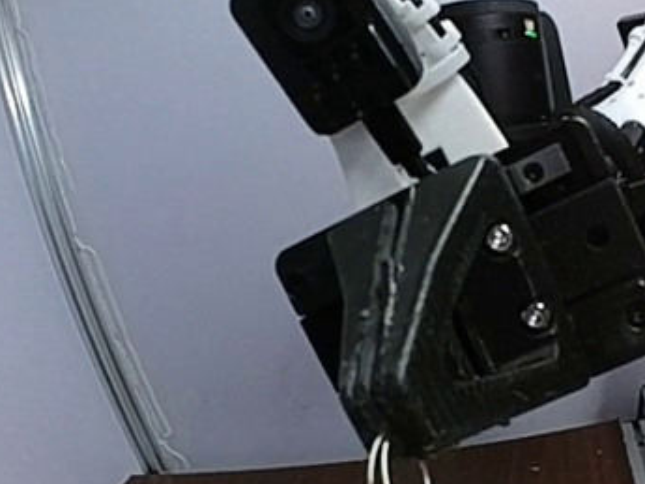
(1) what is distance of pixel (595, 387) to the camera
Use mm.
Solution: 690 mm
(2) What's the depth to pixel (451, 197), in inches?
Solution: 5.6 in
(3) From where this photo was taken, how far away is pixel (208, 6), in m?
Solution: 0.722 m
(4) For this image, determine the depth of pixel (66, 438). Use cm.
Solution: 80.3 cm
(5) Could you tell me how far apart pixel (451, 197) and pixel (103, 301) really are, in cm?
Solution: 83.3 cm
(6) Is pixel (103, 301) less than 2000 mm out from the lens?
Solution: Yes
